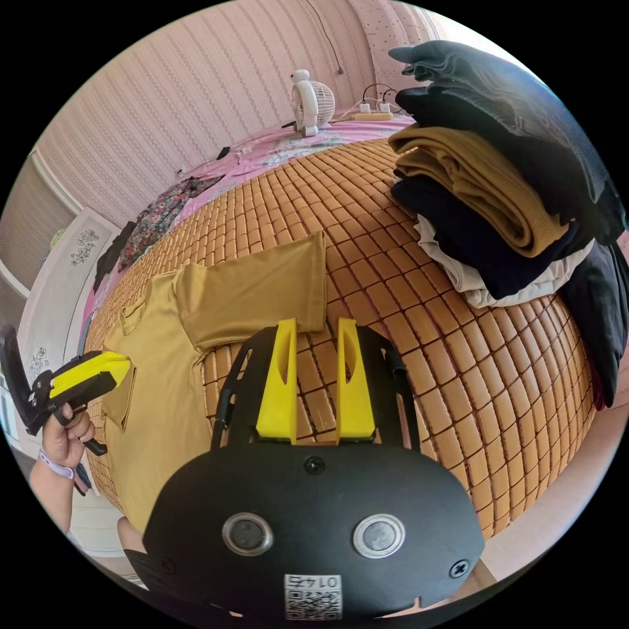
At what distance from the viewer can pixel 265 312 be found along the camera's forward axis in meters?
0.187

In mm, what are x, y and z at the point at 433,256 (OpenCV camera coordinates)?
(118, -64, 156)

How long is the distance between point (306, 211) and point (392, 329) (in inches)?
8.16

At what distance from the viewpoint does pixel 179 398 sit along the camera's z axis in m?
0.173

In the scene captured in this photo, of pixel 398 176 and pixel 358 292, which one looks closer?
pixel 358 292

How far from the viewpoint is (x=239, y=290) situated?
0.210 metres

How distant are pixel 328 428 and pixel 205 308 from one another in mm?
203

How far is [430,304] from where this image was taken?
0.478 feet

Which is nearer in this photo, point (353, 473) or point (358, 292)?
point (353, 473)

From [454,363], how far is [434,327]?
3.5 cm

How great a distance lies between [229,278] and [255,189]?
0.807ft

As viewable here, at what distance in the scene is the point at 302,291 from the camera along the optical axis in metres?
0.185

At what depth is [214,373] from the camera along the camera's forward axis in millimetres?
174

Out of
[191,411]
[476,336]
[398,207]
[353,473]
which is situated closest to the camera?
[353,473]

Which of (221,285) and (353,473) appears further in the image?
(221,285)

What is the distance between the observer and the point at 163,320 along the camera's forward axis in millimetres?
242

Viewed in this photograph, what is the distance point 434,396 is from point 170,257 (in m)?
0.497

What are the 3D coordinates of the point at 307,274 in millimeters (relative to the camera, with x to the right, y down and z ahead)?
(-9, -49, 192)

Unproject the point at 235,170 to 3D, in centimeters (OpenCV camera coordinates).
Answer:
(-25.9, -48.6, 44.4)

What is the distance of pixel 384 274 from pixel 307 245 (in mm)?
98

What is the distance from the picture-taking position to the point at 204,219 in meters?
0.335

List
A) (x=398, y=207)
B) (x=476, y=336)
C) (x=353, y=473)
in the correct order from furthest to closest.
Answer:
(x=398, y=207), (x=476, y=336), (x=353, y=473)

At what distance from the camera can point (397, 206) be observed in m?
0.203
